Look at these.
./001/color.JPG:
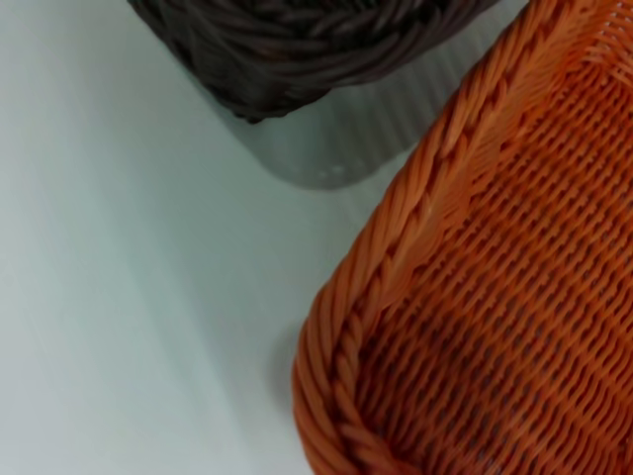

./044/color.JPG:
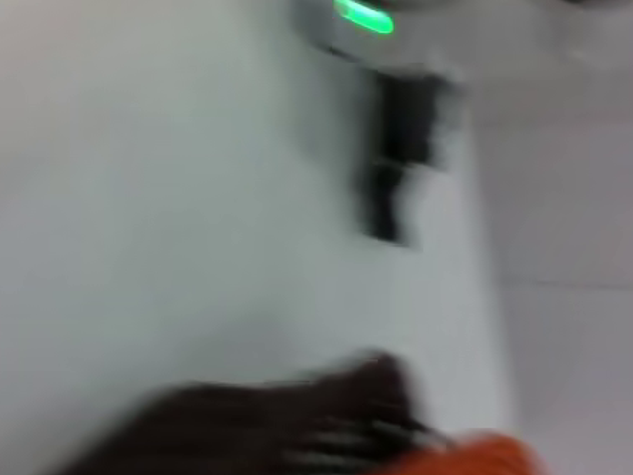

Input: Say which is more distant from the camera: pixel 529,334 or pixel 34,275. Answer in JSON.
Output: {"answer": "pixel 529,334"}
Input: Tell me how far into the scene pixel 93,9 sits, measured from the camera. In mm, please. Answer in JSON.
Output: {"answer_mm": 332}
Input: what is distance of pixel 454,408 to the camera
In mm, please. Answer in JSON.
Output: {"answer_mm": 675}
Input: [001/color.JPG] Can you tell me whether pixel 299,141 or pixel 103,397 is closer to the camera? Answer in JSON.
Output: {"answer": "pixel 103,397"}
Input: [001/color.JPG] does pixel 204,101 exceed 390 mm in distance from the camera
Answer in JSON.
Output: {"answer": false}
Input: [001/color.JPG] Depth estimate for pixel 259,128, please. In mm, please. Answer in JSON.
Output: {"answer_mm": 244}
